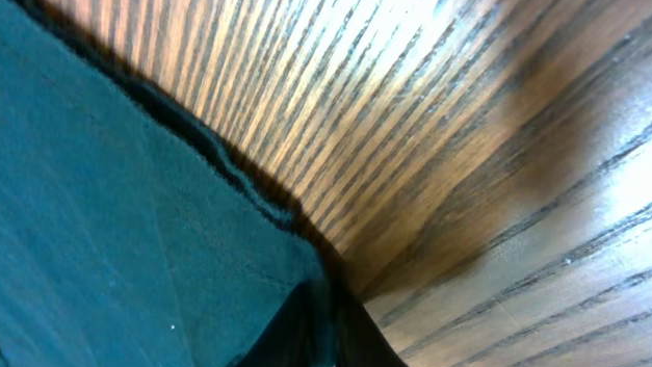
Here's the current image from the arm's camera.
Depth-wise, of the point at 270,78 and the point at 122,183, the nearer is the point at 270,78.
The point at 121,276 and the point at 345,85 are 0.132 m apart.
Of the point at 307,153 and the point at 121,276, the more remote from the camera is the point at 121,276.
Between the point at 110,172 and the point at 345,85, the object deeper in the scene is the point at 110,172.
The estimated depth of the point at 209,55 from the camera is 0.071 m.
